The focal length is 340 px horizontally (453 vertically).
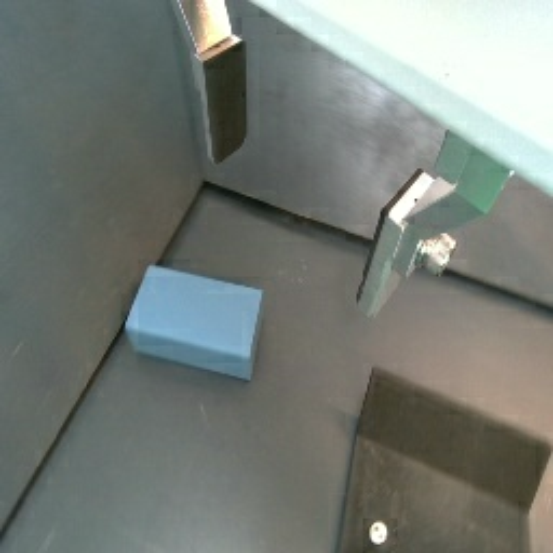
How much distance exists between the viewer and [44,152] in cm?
25.9

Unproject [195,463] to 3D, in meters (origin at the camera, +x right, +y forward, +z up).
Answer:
(-0.054, 0.246, -0.101)

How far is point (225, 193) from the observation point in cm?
37.7

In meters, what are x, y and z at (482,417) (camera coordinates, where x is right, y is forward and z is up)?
(0.145, 0.228, -0.071)

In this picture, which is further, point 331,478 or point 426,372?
point 426,372

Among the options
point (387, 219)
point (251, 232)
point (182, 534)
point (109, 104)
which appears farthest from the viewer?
point (251, 232)

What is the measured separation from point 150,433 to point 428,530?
0.664ft

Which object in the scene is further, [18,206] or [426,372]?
[426,372]

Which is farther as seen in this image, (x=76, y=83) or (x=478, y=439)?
(x=76, y=83)

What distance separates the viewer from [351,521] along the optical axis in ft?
0.736

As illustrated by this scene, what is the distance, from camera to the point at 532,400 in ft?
0.897

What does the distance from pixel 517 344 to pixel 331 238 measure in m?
0.181

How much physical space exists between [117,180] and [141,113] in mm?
60

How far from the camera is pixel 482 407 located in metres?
0.270

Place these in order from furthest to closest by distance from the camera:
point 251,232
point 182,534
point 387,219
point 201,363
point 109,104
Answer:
point 251,232, point 109,104, point 201,363, point 182,534, point 387,219

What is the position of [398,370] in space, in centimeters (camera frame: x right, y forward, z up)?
(10.8, 28.4, -5.8)

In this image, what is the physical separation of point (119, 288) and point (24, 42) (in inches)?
6.20

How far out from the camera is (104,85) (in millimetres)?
300

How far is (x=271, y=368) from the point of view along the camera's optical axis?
28.2 centimetres

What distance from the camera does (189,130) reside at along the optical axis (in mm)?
367

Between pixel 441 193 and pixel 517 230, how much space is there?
27.1 centimetres

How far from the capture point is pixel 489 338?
299 mm

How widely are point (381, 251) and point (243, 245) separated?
0.759 feet
